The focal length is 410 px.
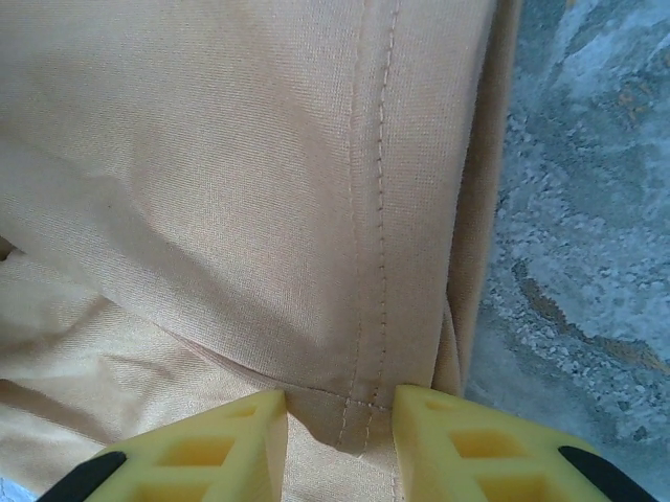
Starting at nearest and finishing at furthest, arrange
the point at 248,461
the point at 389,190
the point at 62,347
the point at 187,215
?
the point at 248,461, the point at 389,190, the point at 187,215, the point at 62,347

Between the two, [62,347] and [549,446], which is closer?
[549,446]

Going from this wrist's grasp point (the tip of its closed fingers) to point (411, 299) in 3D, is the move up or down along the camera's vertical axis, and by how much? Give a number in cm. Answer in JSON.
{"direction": "up", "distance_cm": 2.5}

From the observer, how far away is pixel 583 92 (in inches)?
2.86

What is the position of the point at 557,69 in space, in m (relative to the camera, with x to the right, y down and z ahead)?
(0.040, -0.033, 0.073)

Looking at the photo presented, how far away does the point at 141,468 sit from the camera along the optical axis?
0.061 metres

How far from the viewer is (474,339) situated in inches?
3.54

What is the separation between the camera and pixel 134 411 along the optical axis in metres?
0.125

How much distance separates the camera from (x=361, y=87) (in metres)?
0.081

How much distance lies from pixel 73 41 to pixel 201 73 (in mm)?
42

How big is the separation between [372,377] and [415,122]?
2.20 inches

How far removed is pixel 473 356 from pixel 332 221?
0.044 metres

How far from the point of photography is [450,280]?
0.288 feet

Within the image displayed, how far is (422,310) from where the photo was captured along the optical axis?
0.087 meters

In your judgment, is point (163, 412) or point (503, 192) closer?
point (503, 192)

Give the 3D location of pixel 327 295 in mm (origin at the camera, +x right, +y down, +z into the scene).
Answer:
(-2, 10, 94)

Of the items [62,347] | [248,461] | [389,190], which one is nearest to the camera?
[248,461]

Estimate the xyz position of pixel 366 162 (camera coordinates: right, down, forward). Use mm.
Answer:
(6, -18, 83)

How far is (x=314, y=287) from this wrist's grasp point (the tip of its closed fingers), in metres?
0.028

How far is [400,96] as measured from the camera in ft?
0.257

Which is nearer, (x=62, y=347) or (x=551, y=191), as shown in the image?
(x=551, y=191)

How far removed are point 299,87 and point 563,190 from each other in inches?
2.25

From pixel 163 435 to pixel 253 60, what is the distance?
0.255 ft

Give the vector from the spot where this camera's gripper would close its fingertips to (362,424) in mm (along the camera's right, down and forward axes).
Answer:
(5, 5, 3)

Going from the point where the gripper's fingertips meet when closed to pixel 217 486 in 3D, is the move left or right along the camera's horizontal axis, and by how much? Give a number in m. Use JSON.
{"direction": "left", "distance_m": 0.018}

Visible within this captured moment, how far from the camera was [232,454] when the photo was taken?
0.064 m

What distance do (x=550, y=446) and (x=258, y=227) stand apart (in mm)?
72
